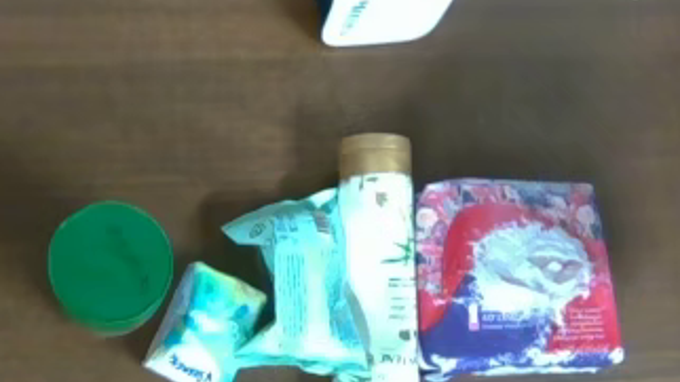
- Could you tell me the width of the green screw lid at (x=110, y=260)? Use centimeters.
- 6.6 centimeters
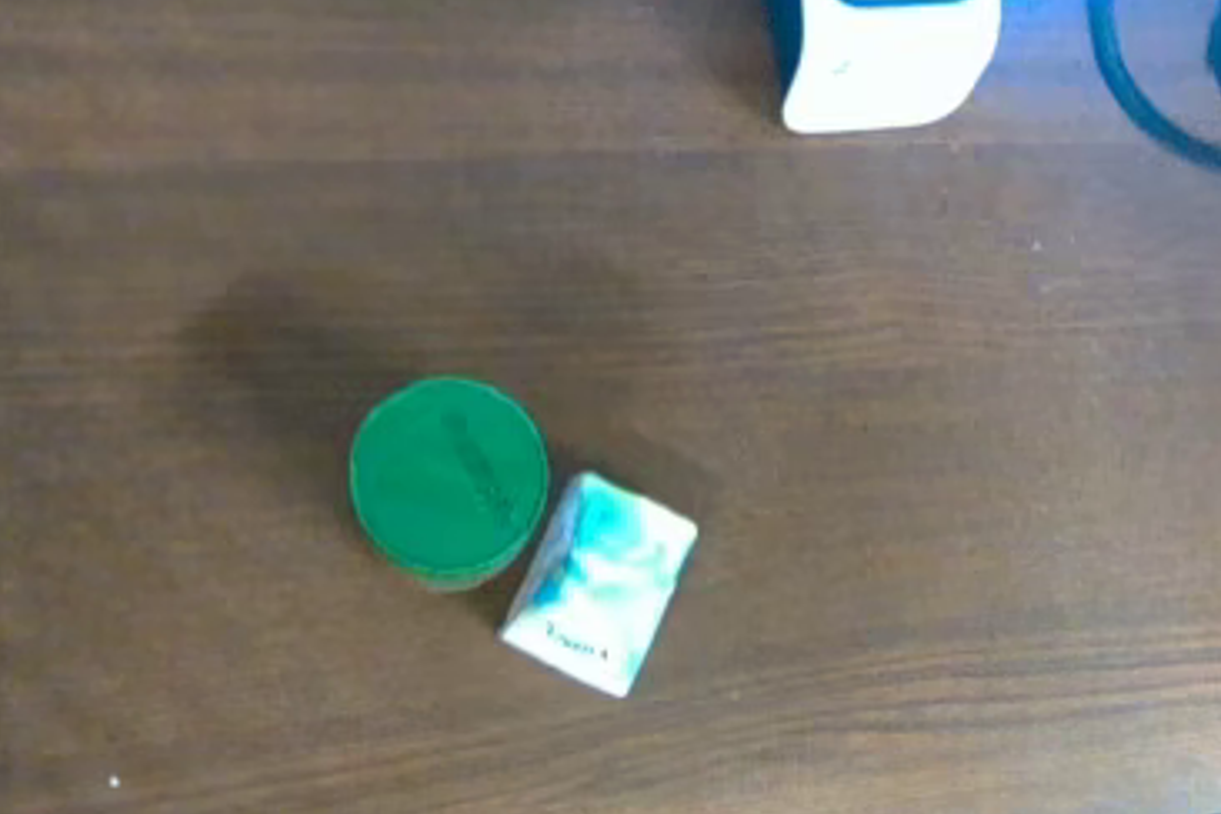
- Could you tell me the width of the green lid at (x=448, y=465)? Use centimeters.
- 6.8 centimeters
